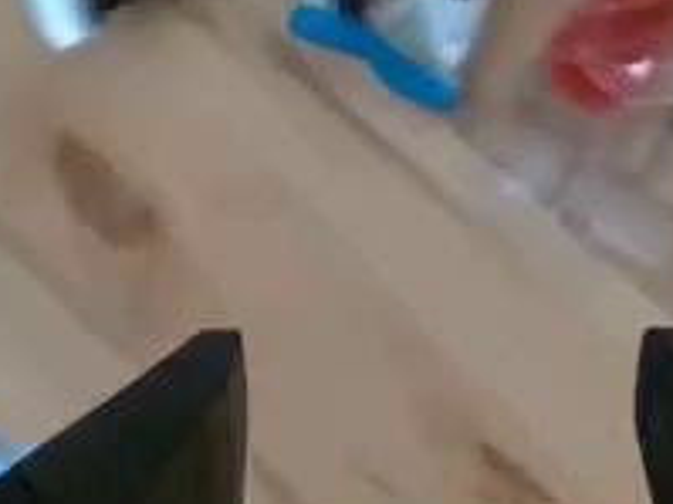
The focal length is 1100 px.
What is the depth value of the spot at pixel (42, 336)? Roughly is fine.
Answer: 27 cm.
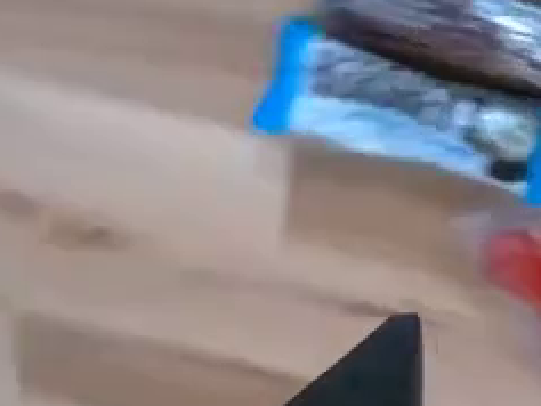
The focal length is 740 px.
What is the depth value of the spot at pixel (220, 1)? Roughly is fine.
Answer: 23 cm.
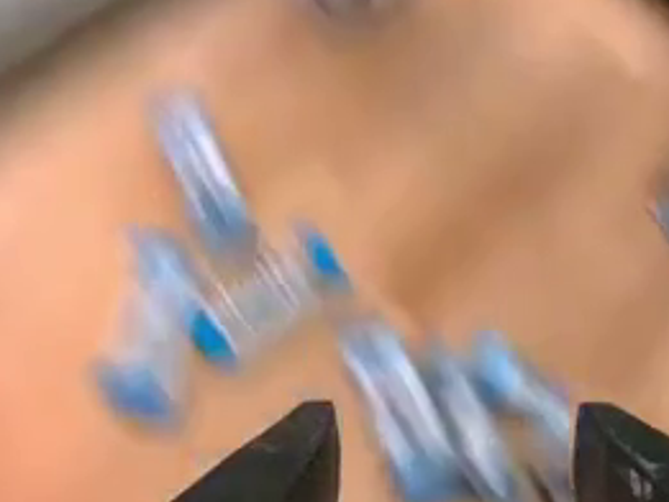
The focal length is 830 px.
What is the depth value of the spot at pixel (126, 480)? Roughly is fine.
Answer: 41 cm.
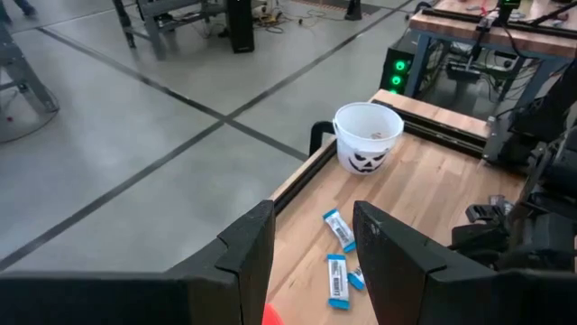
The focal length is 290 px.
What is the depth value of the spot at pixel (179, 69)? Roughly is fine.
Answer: 303 cm.
